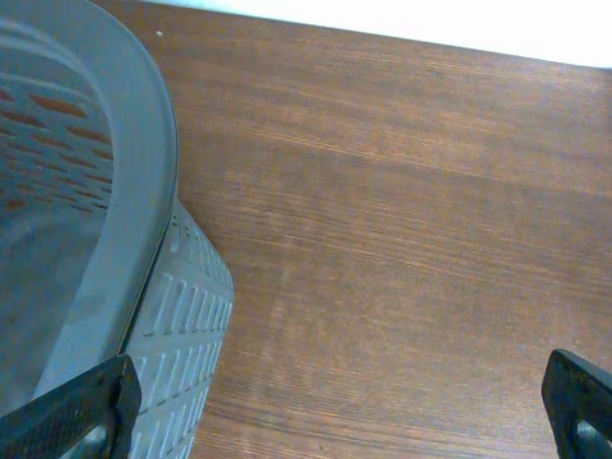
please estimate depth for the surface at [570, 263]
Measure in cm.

37.4 cm

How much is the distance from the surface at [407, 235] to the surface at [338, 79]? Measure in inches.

7.4 in

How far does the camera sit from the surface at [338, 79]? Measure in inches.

17.7 in

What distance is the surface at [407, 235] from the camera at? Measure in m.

0.398 m

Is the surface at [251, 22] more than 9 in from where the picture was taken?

Yes

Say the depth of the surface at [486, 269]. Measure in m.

0.381 m

